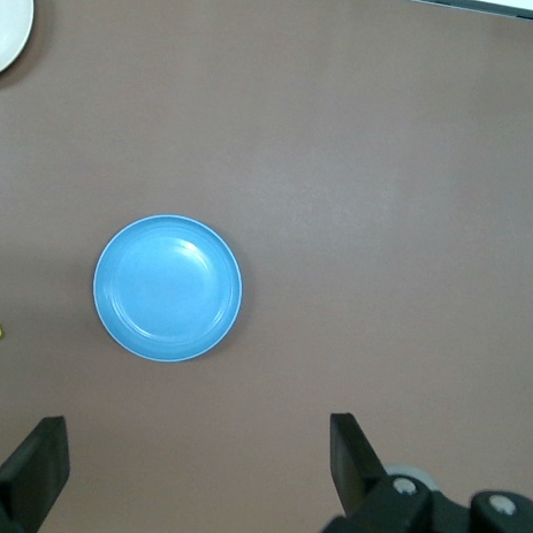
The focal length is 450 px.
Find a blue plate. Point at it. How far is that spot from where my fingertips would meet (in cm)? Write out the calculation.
Where the fingertips would meet: pixel (199, 420), depth ~ 16.4 cm
Blue plate: pixel (166, 276), depth ~ 61.2 cm
Ahead = object depth - fingertip depth = 61.2 - 16.4 = 44.8 cm
Right of the fingertips ~ -7.5 cm
Down from the fingertips ~ -3.5 cm
Straight-line distance = sqrt(ahead**2 + right**2 + down**2) = sqrt(44.8**2 + (-7.5)**2 + (-3.5)**2) = 45.6 cm
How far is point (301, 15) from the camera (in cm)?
59.7
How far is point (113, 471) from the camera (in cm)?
63.3
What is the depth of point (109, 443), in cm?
63.0
